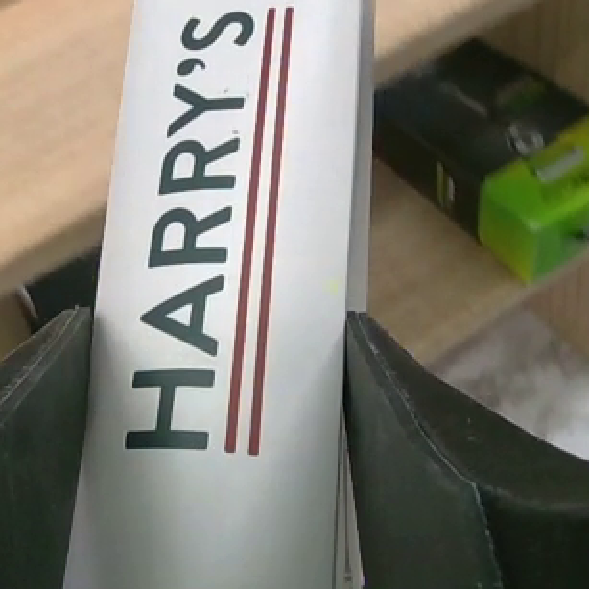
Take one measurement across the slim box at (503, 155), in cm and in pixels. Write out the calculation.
Real size ≈ 11.0 cm
Edges: (453, 215), (561, 88)
Apparent size = √((561 - 453)² + (215 - 88)²) = 167 px
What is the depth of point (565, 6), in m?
0.45
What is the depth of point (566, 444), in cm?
60.6
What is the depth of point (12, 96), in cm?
33.6
